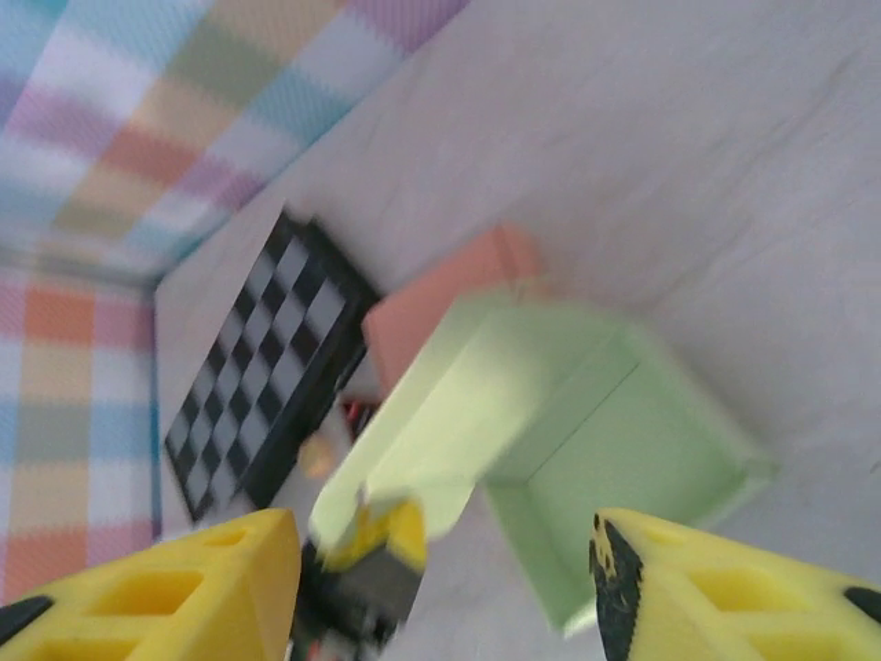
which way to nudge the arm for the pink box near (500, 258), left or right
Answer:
Confirmed: right.
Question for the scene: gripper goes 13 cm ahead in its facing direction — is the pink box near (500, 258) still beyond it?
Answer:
Yes.
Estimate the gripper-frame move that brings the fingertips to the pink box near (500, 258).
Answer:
It's 4.4 cm right, 5.1 cm down and 30.3 cm forward.
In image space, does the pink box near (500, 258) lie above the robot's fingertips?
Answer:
Yes.
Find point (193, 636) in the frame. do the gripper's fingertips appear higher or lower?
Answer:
The gripper's fingertips are higher in the frame.
